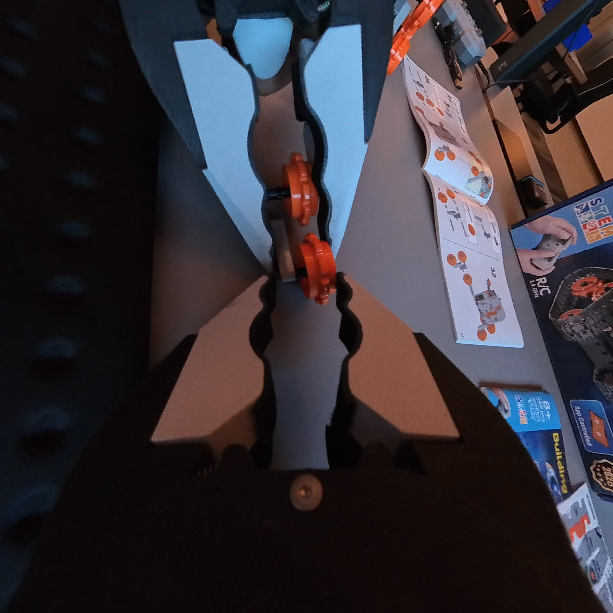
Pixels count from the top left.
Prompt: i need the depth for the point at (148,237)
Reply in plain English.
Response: Along the camera's viewing axis, the point at (148,237) is 12.4 centimetres out.

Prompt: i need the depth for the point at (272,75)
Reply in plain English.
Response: Along the camera's viewing axis, the point at (272,75) is 12.9 centimetres out.

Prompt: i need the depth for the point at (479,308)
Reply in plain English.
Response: Along the camera's viewing axis, the point at (479,308) is 27.2 centimetres out.

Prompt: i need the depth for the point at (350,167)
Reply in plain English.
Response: Along the camera's viewing axis, the point at (350,167) is 12.8 centimetres out.

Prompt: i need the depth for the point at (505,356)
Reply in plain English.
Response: Along the camera's viewing axis, the point at (505,356) is 27.6 centimetres out.

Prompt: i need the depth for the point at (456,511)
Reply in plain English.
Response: Along the camera's viewing axis, the point at (456,511) is 4.8 centimetres out.

